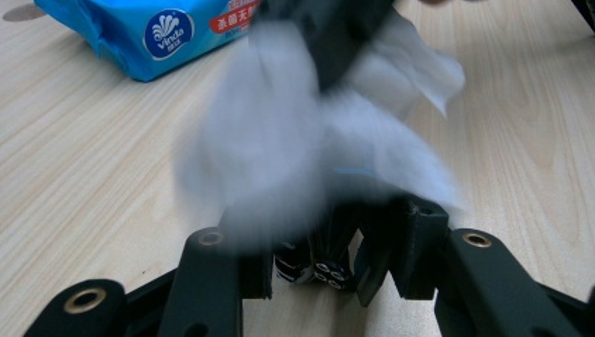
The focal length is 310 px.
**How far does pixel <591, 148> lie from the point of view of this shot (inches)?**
It's roughly 6.4 inches from the lens.

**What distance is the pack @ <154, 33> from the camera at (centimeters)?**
Depth: 19.6 centimeters.

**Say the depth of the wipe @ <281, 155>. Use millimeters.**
About 63 millimeters.

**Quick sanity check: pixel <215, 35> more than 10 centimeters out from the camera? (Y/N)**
Y

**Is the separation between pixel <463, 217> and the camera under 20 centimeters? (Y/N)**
Y

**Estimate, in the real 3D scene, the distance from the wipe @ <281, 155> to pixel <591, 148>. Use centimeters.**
19.0 centimeters or so.

